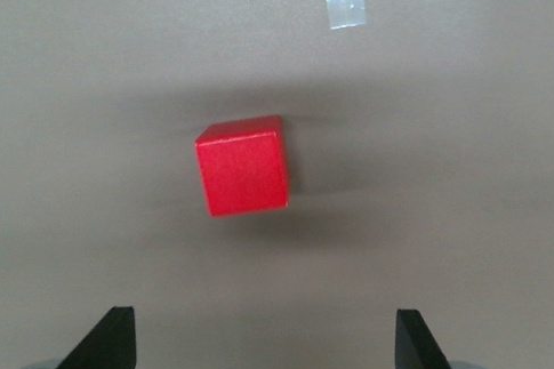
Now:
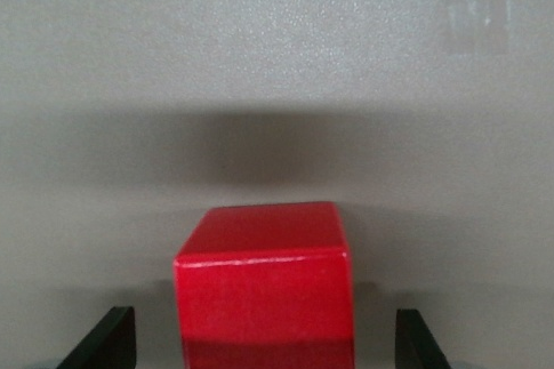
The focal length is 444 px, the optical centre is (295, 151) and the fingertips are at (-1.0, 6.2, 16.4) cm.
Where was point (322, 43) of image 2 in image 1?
[262, 27]
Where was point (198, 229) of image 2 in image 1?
[205, 131]
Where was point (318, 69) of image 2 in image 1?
[261, 41]
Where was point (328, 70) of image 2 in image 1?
[266, 41]
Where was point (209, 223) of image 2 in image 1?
[211, 128]
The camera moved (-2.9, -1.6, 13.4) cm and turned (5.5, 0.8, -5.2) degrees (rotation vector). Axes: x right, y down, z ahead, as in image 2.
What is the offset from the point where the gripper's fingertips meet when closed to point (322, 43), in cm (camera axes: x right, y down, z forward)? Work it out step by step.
Same point in image 1: (262, 27)
Lens distortion: small
Without the rotation = (262, 27) rotated by (-5.5, -0.8, 5.2) degrees = (266, 69)
Parallax in x = 266 - 322 = -56 px
Pixels from centre = 266 - 295 = -29 px
Depth = (focal length * move right - pixels from centre * move ahead) / parallax = (444 * (-2.9) - (-29) * 13.4) / (-56) = (-1287.6 - (-388.6)) / (-56) = -899 / (-56) = 16.1 cm
Right of the camera = (x - centre x) * depth / focal length = (322 - 295) * 16.1 / 444 = 1.0 cm
Down from the camera = (y - centre y) * depth / focal length = (43 - 151) * 16.1 / 444 = -3.9 cm
From the fingertips = (right, down, depth) - fingertips = (1.0, -3.9, 16.1) - (-1.0, 6.2, 16.4) = (2.0, -10.1, -0.3) cm
Between the fingers? no
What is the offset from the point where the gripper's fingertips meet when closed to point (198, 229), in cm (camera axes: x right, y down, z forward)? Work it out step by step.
Same point in image 1: (205, 131)
Lens distortion: small
Without the rotation = (205, 131) rotated by (-5.5, -0.8, 5.2) degrees = (199, 165)
Parallax in y = 165 - 229 = -64 px
Pixels from centre = 165 - 151 = 14 px
Depth = (focal length * move down - pixels from centre * move ahead) / parallax = (444 * (-1.6) - 14 * 13.4) / (-64) = (-710.4 - 187.6) / (-64) = -898 / (-64) = 14.0 cm
Right of the camera = (x - centre x) * depth / focal length = (198 - 295) * 14.0 / 444 = -3.1 cm
Down from the camera = (y - centre y) * depth / focal length = (229 - 151) * 14.0 / 444 = 2.5 cm
From the fingertips = (right, down, depth) - fingertips = (-3.1, 2.5, 14.0) - (-1.0, 6.2, 16.4) = (-2.1, -3.7, -2.4) cm
Between the fingers? no
